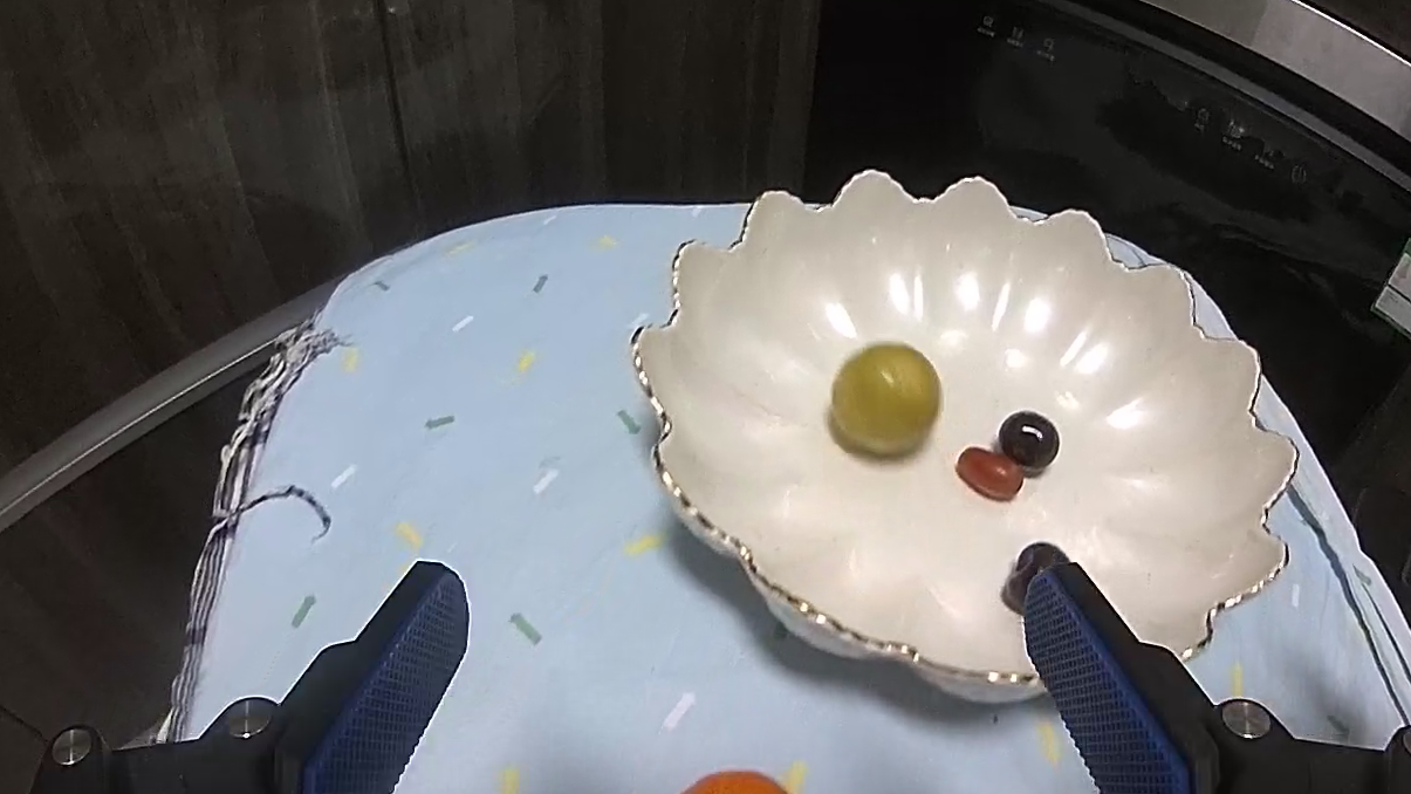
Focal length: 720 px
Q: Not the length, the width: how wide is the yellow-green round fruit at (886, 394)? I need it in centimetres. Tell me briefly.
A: My estimate is 4.7cm.
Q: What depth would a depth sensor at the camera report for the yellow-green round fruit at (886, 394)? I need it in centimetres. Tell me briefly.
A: Its depth is about 29.4cm.
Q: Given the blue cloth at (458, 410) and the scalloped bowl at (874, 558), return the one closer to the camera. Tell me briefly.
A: The scalloped bowl is closest.
